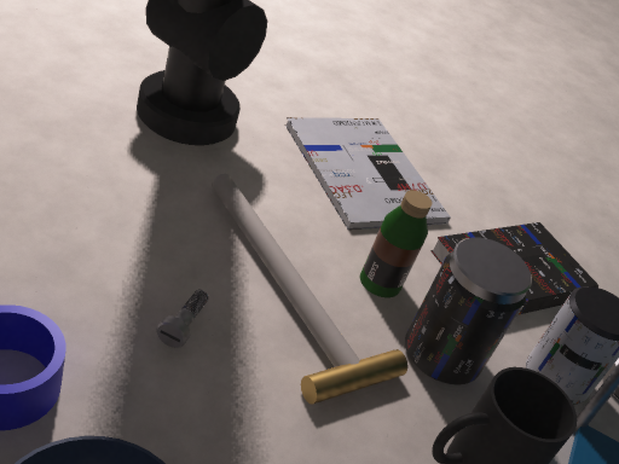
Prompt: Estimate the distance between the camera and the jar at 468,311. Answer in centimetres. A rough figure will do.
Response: 76 centimeters from the camera.

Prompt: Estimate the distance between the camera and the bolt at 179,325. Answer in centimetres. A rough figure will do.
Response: 75 centimeters from the camera.

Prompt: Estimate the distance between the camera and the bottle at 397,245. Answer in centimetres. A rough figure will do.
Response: 86 centimeters from the camera.

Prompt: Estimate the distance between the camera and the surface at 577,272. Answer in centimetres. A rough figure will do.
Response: 100 centimeters from the camera.

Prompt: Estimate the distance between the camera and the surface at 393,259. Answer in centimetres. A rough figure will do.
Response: 87 centimeters from the camera.

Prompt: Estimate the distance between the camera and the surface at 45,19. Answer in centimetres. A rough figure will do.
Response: 115 centimeters from the camera.

